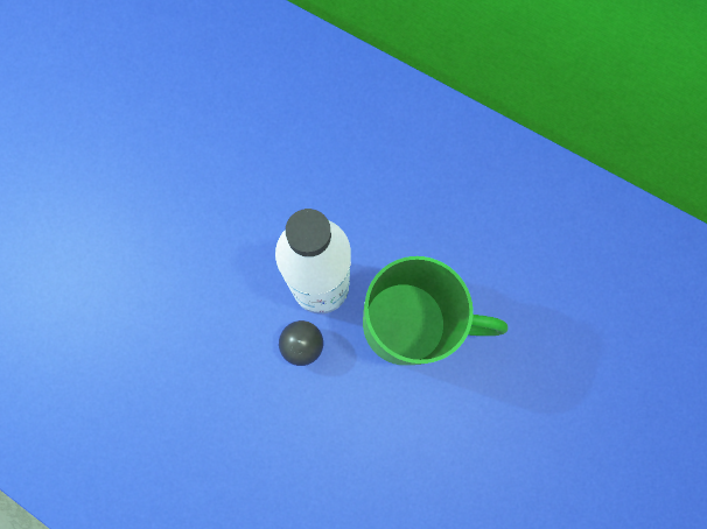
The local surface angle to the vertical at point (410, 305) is 90 deg.
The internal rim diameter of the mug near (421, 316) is 8.1 centimeters.
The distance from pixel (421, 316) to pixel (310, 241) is 20.4 centimeters.
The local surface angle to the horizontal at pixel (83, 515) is 0 deg.
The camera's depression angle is 76 deg.
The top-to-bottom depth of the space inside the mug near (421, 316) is 9.4 centimeters.
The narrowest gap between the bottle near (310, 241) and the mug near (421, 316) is 2.0 centimeters.
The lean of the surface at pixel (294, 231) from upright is 90 deg.
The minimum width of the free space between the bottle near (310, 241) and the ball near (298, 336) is 1.2 centimeters.
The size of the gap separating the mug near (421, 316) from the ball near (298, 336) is 4.0 centimeters.
